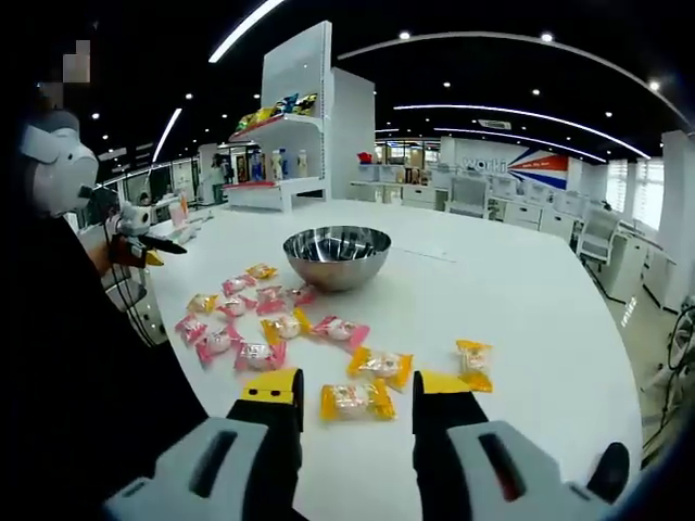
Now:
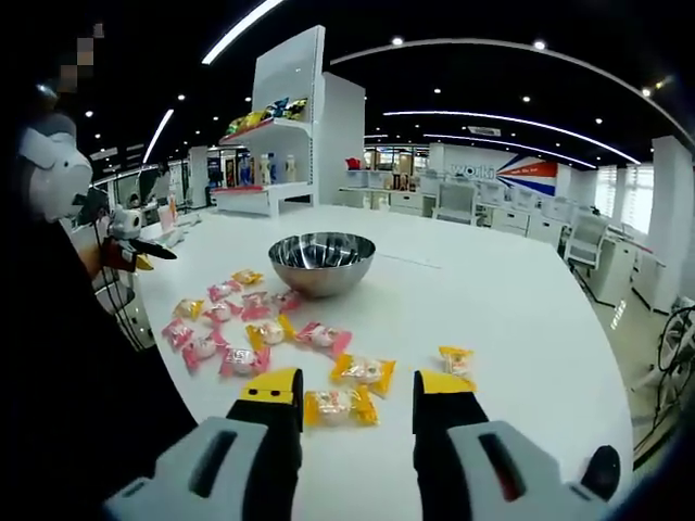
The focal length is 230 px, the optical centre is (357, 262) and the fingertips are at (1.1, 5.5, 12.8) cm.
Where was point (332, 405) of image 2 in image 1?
[350, 399]
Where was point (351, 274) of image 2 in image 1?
[366, 267]
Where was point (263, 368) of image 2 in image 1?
[279, 362]
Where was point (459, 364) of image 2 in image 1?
[476, 357]
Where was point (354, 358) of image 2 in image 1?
[371, 352]
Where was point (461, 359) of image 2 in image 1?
[478, 353]
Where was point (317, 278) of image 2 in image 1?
[333, 271]
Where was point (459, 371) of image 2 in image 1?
[477, 365]
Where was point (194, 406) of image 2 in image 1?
[207, 401]
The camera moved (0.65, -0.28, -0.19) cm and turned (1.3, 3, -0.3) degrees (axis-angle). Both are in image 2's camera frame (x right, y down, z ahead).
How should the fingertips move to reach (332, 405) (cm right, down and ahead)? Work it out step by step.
In image 1: (350, 399)
Lens distortion: too large to triangulate
Estimated depth ≈ 20.1 cm
Right of the camera ≈ -2.5 cm
Down from the camera ≈ 14.7 cm
From the fingertips = (right, down, depth) - fingertips = (-2.5, 14.7, 20.1) - (1.1, 5.5, 12.8) = (-3.6, 9.2, 7.3) cm
Between the fingers? no
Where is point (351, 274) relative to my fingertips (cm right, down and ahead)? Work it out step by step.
In image 1: (366, 267)
Lens distortion: small
Without the rotation = (366, 267) rotated by (-1.3, -3, 0.3) degrees = (354, 272)
Disparity in x = 354 - 351 = 3 px, too small to triangulate
Estimated depth ≈ 36.5 cm
Right of the camera = (x - centre x) · depth / focal length = (351 - 357) · 36.5 / 230 = -1.0 cm
Down from the camera = (y - centre y) · depth / focal length = (274 - 262) · 36.5 / 230 = 1.9 cm
From the fingertips = (right, down, depth) - fingertips = (-1.0, 1.9, 36.5) - (1.1, 5.5, 12.8) = (-2.1, -3.6, 23.7) cm
Between the fingers? no
